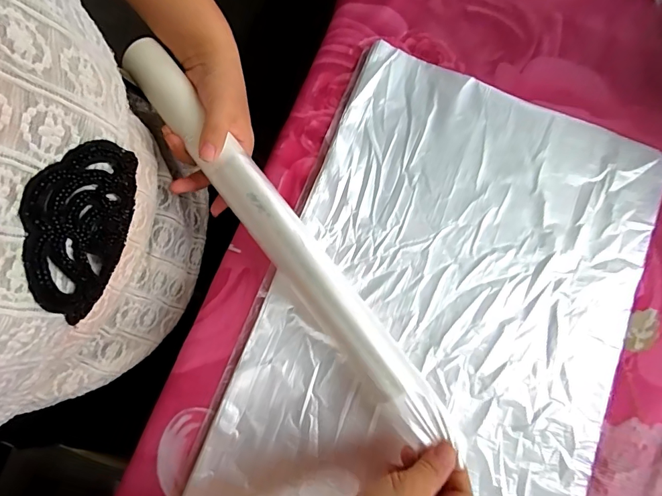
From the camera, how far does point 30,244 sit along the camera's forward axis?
0.636 ft

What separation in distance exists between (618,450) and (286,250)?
1.035 ft

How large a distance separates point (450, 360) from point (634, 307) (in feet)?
0.558

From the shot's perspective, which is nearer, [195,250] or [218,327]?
[218,327]

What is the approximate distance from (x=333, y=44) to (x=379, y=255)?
0.221m

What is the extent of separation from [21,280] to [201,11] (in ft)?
0.840

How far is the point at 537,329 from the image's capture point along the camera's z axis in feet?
1.211

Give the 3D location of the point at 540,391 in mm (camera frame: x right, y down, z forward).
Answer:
(171, 118, 360)

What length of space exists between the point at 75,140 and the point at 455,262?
0.997 ft

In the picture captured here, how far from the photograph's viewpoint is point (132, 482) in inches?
12.39

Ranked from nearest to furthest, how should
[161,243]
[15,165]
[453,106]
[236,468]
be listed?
[15,165] < [236,468] < [161,243] < [453,106]

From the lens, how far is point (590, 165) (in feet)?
1.312

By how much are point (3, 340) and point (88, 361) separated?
167 mm

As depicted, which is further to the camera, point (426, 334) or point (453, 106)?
point (453, 106)

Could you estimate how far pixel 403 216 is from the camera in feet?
1.242

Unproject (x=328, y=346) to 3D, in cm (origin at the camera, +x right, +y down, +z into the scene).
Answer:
(-0.3, 8.3, 34.9)

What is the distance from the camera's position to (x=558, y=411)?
0.358 metres

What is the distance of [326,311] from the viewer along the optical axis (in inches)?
12.81

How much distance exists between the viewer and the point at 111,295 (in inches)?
11.92

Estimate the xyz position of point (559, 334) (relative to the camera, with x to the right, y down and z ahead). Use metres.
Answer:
(0.191, 0.073, 0.371)

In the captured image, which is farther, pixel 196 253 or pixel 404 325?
pixel 196 253

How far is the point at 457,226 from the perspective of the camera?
0.380 metres

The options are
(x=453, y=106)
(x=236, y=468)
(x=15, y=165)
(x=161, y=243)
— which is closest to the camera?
(x=15, y=165)
